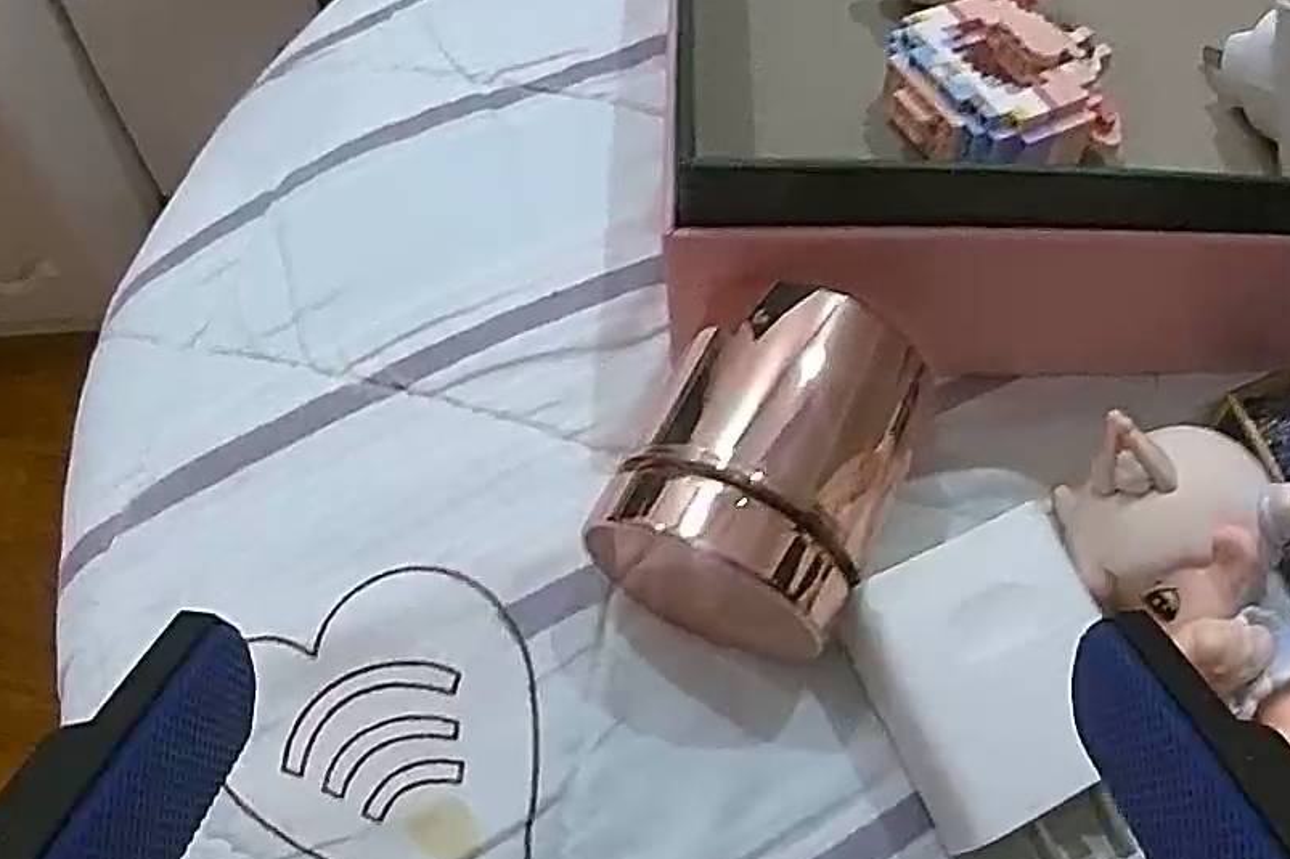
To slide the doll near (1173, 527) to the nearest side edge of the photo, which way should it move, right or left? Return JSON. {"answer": "right"}
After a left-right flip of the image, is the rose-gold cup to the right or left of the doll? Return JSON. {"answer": "right"}
